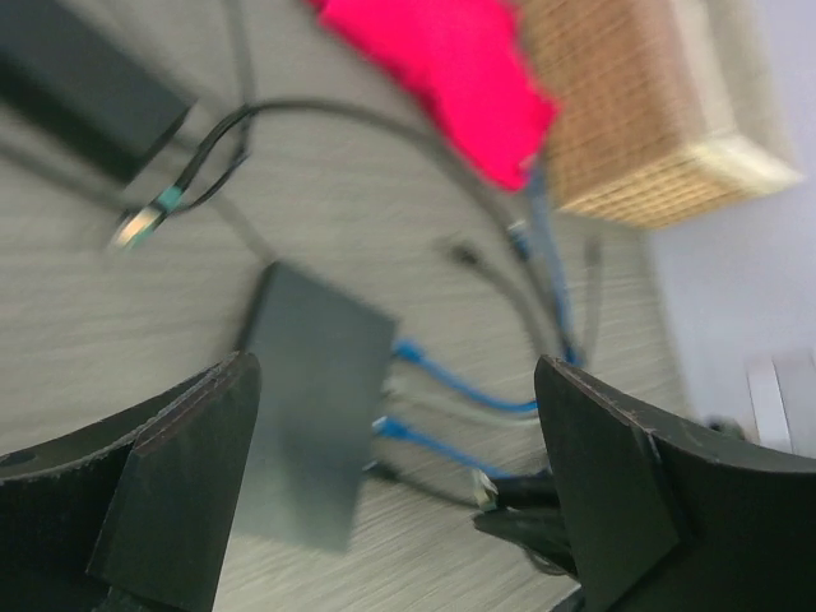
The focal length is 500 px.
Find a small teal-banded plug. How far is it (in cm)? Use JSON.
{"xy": [140, 223], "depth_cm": 28.5}
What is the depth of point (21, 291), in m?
0.247
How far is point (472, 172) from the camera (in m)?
0.499
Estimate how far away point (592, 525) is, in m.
0.107
